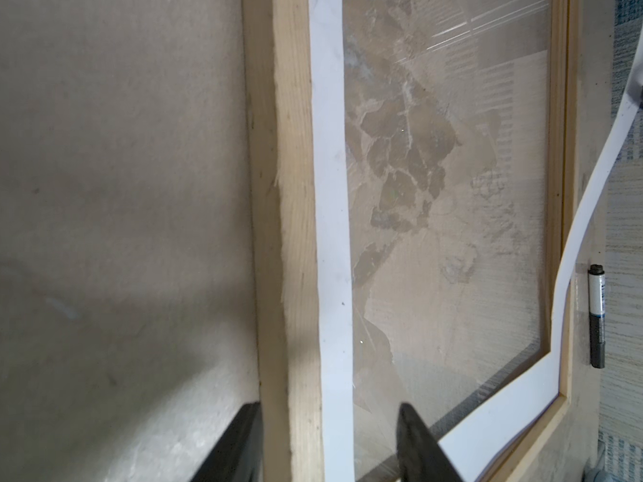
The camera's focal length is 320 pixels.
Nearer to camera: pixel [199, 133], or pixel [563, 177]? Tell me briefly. Should be pixel [199, 133].
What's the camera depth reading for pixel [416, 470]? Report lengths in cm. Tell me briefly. Around 7.3 cm.
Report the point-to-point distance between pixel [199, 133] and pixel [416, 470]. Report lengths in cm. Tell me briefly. Around 10.7 cm, point to point.
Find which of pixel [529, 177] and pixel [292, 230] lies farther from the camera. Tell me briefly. Pixel [529, 177], I'd say.
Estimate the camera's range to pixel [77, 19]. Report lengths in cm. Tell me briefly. Around 8.5 cm.
